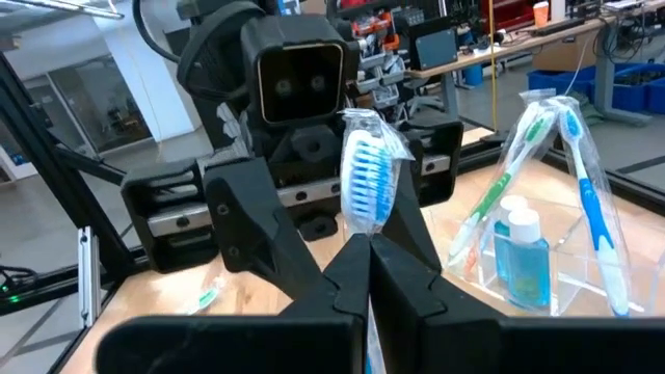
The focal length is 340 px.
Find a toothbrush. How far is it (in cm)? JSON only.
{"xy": [536, 133], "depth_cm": 29.0}
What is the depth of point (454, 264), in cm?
37.6
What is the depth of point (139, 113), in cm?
450.1
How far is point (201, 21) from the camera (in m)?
0.209
